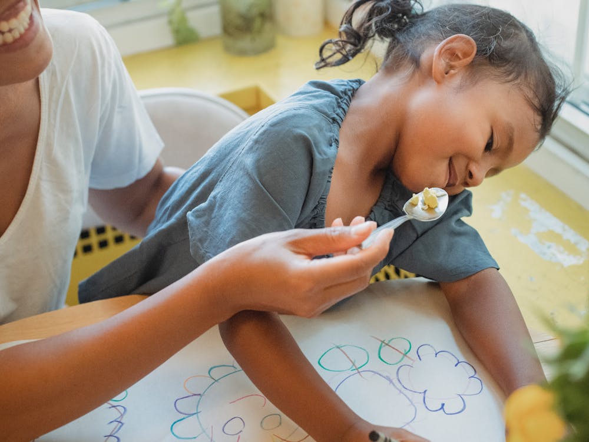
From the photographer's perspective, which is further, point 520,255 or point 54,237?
point 520,255

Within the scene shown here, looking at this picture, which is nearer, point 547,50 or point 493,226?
point 547,50

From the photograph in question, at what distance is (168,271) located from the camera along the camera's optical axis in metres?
0.77

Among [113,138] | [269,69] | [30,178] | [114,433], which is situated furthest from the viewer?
[269,69]

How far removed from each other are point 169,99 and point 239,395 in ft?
2.03

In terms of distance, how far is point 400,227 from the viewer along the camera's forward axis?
0.79 metres

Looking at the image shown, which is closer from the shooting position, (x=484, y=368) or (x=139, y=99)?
(x=484, y=368)

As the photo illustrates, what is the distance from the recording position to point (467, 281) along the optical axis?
0.75m

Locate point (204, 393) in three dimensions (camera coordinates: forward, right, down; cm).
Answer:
(66, -9, 17)

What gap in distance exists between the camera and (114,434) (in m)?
0.63

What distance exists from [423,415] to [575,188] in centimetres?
54

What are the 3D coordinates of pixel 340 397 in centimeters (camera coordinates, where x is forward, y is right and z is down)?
(64, 4, 17)

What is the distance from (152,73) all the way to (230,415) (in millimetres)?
1011

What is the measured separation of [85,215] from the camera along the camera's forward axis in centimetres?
121

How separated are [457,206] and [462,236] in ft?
0.12

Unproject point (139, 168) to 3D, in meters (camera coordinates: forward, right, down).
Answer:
(0.95, -0.22, -0.07)

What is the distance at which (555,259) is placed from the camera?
92cm

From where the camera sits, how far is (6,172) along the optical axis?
75 cm

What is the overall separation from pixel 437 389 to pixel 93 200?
24.8 inches

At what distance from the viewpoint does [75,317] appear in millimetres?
729

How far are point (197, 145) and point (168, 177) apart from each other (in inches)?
6.4

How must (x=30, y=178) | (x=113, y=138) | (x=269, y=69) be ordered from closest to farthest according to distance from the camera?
(x=30, y=178), (x=113, y=138), (x=269, y=69)

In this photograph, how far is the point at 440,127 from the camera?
75cm
